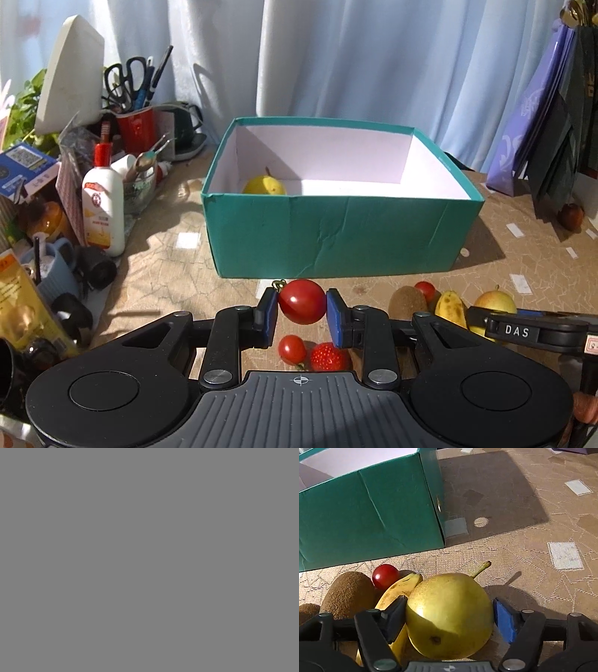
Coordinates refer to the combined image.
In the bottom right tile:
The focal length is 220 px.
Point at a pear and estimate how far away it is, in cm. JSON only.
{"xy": [449, 618], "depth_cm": 11.1}
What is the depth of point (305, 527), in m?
0.20
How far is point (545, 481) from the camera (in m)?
0.30
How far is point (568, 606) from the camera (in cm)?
16.8
